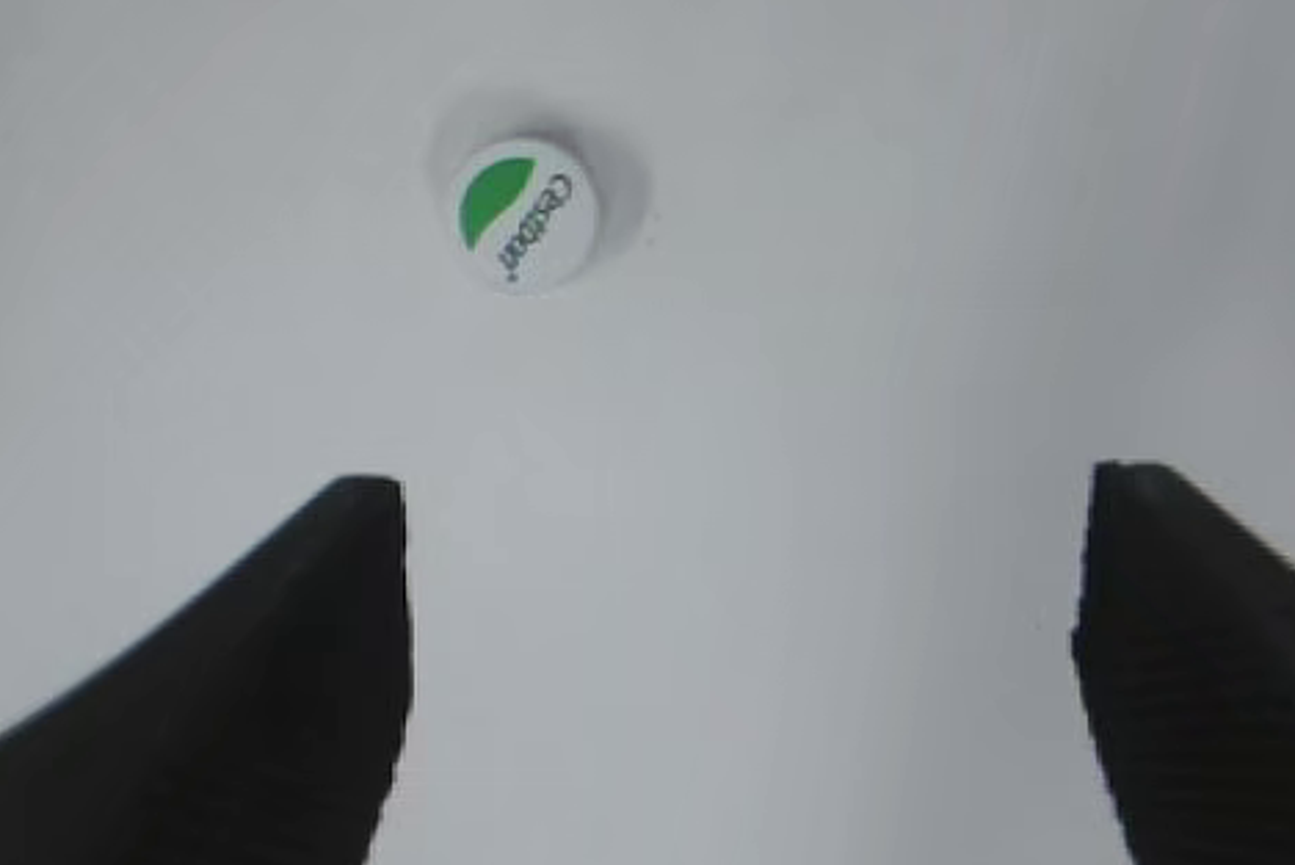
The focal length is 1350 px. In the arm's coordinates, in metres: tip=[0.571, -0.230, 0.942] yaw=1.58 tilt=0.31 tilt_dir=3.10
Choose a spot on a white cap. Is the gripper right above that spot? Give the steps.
White cap: at (523, 197)
Going straight down, the gripper lands at: (726, 327)
Gap right in the picture: about -0.040 m
Gap up in the picture: about 0.027 m
Picture right, in the arm's axes = (cos(yaw), sin(yaw)) = (cos(1.58), sin(1.58)) = (-0.009, 1.000)
Picture up, in the arm's axes = (-sin(yaw), cos(yaw)) = (-1.000, -0.009)
Move = gap right * picture right + gap up * picture up = -0.040 * (-0.009, 1.000) + 0.027 * (-1.000, -0.009) = (-0.027, -0.040) m
New position = tip + move = (0.571, -0.230) + (-0.027, -0.040) = (0.544, -0.270) m
Length of the move = sqrt((-0.027)^2 + (-0.040)^2) = 0.048 m
Lined up (within 0.02 m)? 0.048 >= 0.02, so no
